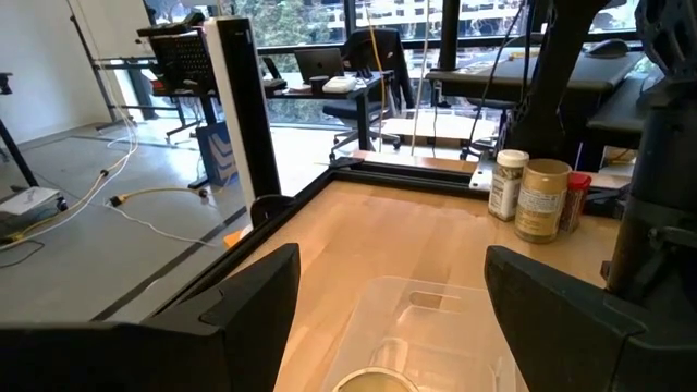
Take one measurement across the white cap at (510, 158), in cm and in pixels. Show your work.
Actual size ≈ 4.3 cm
Edges: (497, 158), (528, 158)
Size in the image = 528 - 497 = 31 px
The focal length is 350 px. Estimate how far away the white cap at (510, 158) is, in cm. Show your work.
Depth = focal length · actual size / size in the image = 350 · 4.3 / 31 = 48.5 cm
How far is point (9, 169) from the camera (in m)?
3.463
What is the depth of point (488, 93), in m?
0.901
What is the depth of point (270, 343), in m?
0.081
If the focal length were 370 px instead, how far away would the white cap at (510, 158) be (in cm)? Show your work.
Depth = focal length · actual size / size in the image = 370 · 4.3 / 31 = 51.3 cm
